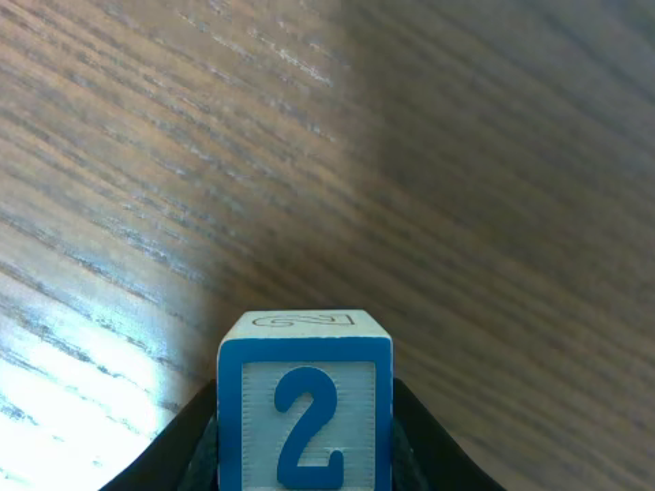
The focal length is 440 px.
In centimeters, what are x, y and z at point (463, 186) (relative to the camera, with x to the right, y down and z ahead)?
(3.4, -1.5, 11.5)

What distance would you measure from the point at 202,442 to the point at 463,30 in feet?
0.367

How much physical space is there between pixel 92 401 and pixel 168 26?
90mm

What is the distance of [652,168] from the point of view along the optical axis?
12.4 cm

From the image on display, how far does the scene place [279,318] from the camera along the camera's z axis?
9.6 cm

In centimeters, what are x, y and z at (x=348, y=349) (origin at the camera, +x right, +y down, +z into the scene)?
(0.3, 1.8, 7.7)

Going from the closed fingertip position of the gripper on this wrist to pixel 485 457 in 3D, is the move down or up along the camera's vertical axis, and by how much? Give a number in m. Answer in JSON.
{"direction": "down", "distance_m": 0.021}

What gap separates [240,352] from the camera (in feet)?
0.249

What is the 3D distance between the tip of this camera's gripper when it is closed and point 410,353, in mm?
33

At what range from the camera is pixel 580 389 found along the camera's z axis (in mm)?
121

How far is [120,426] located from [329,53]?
0.103 meters

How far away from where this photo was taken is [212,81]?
104 millimetres

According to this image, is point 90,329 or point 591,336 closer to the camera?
point 90,329

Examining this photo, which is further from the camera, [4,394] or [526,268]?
[526,268]

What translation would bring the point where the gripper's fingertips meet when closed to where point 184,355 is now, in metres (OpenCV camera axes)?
(-0.027, -0.008, 0.008)

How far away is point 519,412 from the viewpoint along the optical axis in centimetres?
11.8

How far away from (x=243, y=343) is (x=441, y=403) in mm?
62

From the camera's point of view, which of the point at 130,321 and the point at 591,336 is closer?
the point at 130,321

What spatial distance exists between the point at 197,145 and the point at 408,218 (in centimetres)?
5.5

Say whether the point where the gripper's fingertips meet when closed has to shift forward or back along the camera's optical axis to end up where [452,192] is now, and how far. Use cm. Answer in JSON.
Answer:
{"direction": "forward", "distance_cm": 1.9}

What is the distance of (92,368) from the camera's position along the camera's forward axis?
3.91 inches

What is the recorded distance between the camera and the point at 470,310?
11.5 centimetres

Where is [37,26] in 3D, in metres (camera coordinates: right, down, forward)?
(-0.067, -0.051, 0.098)

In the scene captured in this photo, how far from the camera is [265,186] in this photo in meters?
0.107

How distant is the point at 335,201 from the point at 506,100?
0.172 ft
